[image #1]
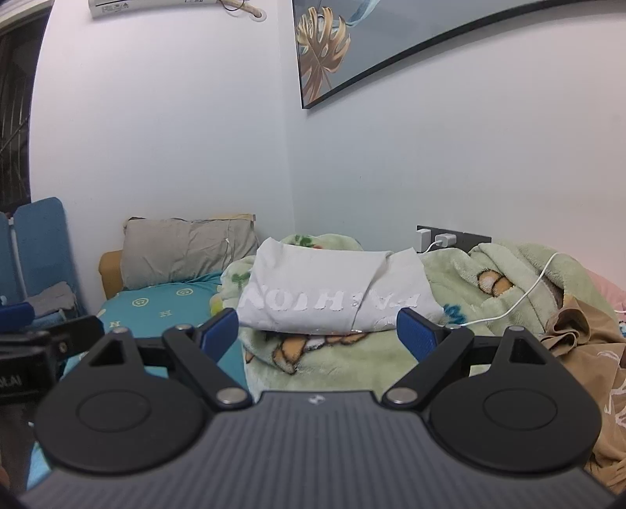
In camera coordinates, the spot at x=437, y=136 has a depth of 71.4 centimetres.
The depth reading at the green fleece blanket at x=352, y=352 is 32.2 centimetres.
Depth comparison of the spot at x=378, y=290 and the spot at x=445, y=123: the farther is the spot at x=445, y=123.
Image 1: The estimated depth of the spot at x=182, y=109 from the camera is 135.7 centimetres.
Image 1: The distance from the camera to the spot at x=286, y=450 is 4.0 centimetres.
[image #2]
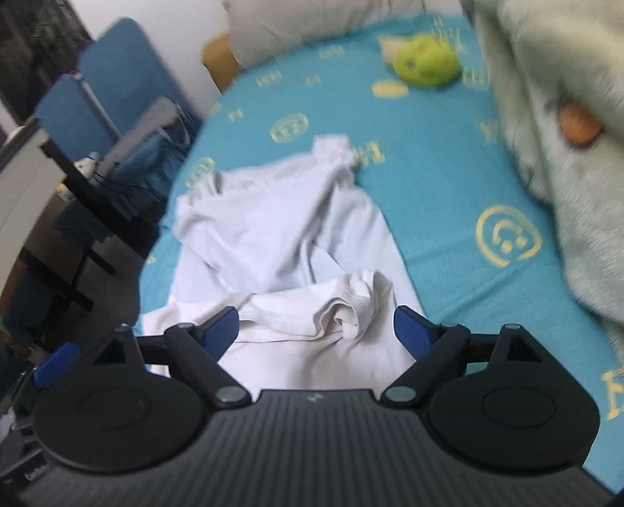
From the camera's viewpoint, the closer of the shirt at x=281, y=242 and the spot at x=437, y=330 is the spot at x=437, y=330.
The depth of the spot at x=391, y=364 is 20.2 centimetres.
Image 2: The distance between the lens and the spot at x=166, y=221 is 48.4 centimetres.
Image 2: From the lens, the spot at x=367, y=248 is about 27.6 centimetres away.
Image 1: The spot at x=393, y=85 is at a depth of 80.9 centimetres.
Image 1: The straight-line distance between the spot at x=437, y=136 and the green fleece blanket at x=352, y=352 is 64.1 centimetres.
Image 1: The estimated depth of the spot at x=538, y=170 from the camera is 46.9 centimetres.
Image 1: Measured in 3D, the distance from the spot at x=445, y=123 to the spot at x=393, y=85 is 24.2 centimetres.
